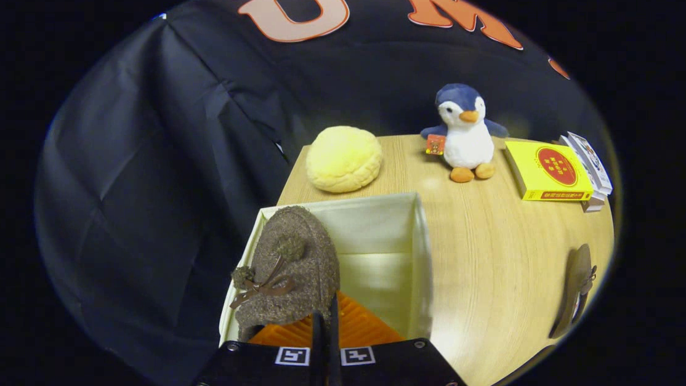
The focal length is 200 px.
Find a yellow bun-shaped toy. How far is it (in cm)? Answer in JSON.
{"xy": [343, 153], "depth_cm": 36.2}
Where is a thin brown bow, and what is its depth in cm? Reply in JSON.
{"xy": [278, 279], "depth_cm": 12.5}
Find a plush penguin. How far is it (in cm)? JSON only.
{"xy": [467, 128], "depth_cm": 28.0}
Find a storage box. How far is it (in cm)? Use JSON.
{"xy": [377, 224], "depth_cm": 23.5}
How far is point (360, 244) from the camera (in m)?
0.28
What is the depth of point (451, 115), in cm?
26.9
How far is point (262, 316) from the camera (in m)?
0.10
